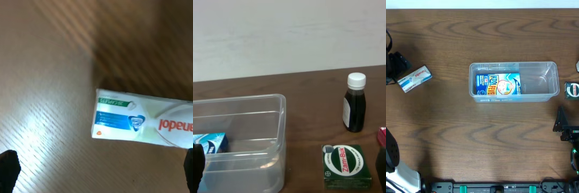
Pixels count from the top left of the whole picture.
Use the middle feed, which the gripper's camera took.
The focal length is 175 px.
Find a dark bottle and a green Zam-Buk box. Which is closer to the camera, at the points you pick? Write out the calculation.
Dark bottle: at (355, 104), depth ≈ 30.8 cm
Green Zam-Buk box: at (346, 165), depth ≈ 25.0 cm
Compare the depths: 25.0 < 30.8
Answer: green Zam-Buk box
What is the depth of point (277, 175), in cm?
22.5
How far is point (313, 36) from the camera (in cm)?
54.2
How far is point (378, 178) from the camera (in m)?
0.25
